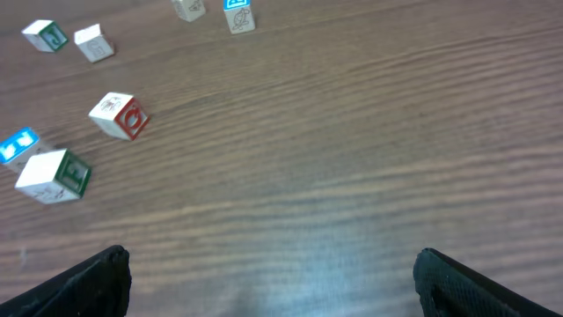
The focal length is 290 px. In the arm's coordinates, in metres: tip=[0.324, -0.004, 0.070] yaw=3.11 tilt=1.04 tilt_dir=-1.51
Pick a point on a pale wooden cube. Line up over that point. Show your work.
Pale wooden cube: pixel (54, 179)
Where the gripper would land: (300, 301)
Offset right in the image ~ -0.178 m
Offset up in the image ~ 0.079 m
Image right, in the arm's axes = (cos(yaw), sin(yaw)) = (cos(3.11), sin(3.11)) = (-1.000, 0.032)
Image up, in the arm's axes = (-sin(yaw), cos(yaw)) = (-0.032, -1.000)
Move = offset right * image right + offset up * image up = -0.178 * (-1.000, 0.032) + 0.079 * (-0.032, -1.000) = (0.175, -0.085) m
New position = tip + move = (0.324, -0.004) + (0.175, -0.085) = (0.499, -0.089) m
Length of the move = sqrt(0.175**2 + (-0.085)**2) = 0.195 m
Lined up to begin with (within 0.02 m)? 0.195 >= 0.02, so no
